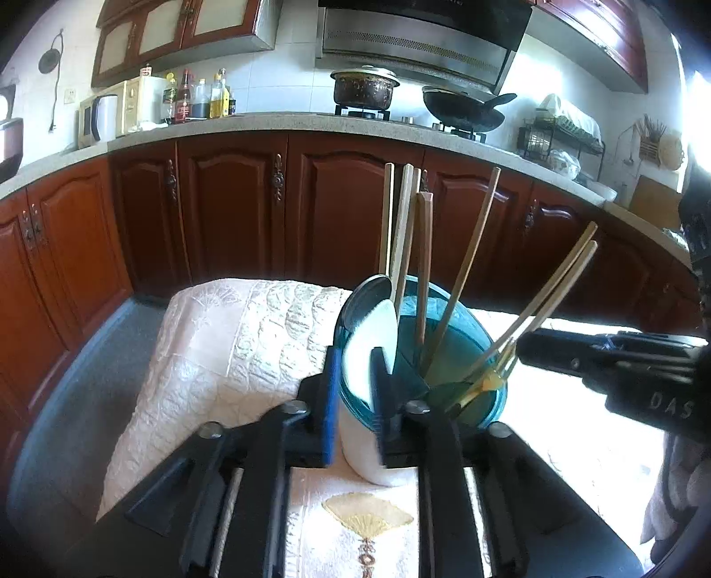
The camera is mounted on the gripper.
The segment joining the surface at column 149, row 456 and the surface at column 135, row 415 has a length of 50 millimeters.
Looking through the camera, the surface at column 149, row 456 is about 159 millimeters away.
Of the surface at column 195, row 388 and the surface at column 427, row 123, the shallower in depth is the surface at column 195, row 388.
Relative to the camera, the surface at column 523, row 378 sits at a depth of 281 millimeters.
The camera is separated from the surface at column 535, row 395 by 264 millimeters.
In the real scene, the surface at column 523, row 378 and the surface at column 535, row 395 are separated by 30 millimeters, point to point.
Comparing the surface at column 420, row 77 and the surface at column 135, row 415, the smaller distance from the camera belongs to the surface at column 135, row 415.
